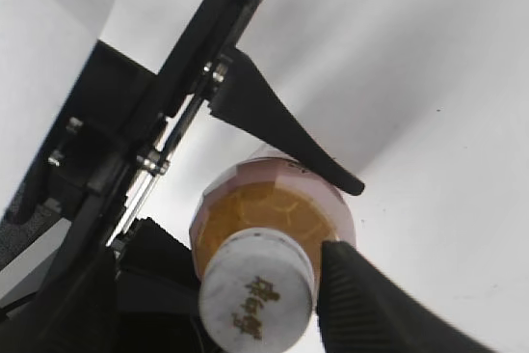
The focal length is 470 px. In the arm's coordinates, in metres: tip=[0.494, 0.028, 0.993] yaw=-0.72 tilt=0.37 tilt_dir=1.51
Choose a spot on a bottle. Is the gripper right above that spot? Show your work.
Bottle: at (264, 219)
Where the gripper would land: (218, 278)
Offset right in the image ≈ 0.007 m
Offset up in the image ≈ 0.007 m
Image right, in the arm's axes = (cos(yaw), sin(yaw)) = (cos(-0.72), sin(-0.72)) = (0.752, -0.659)
Image up, in the arm's axes = (-sin(yaw), cos(yaw)) = (0.659, 0.752)
Move = offset right × image right + offset up × image up = 0.007 × (0.752, -0.659) + 0.007 × (0.659, 0.752) = (0.010, 0.001) m
Target = tip + move = (0.494, 0.028) + (0.010, 0.001) = (0.504, 0.029) m
Length of the move = √(0.010² + 0.001²) = 0.010 m
Lined up (within 0.02 m)? 0.010 < 0.02, so yes
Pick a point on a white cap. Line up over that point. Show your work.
White cap: at (257, 286)
Where the gripper would land: (218, 278)
Offset right in the image ≈ 0.009 m
Offset up in the image ≈ -0.001 m
Image right, in the arm's axes = (cos(yaw), sin(yaw)) = (cos(-0.72), sin(-0.72)) = (0.752, -0.659)
Image up, in the arm's axes = (-sin(yaw), cos(yaw)) = (0.659, 0.752)
Move = offset right × image right + offset up × image up = 0.009 × (0.752, -0.659) + (-0.001) × (0.659, 0.752) = (0.006, -0.007) m
Target = tip + move = (0.494, 0.028) + (0.006, -0.007) = (0.500, 0.021) m
Length of the move = √(0.006² + (-0.007)²) = 0.009 m
Lined up before the move (within 0.02 m)? 0.009 < 0.02, so yes
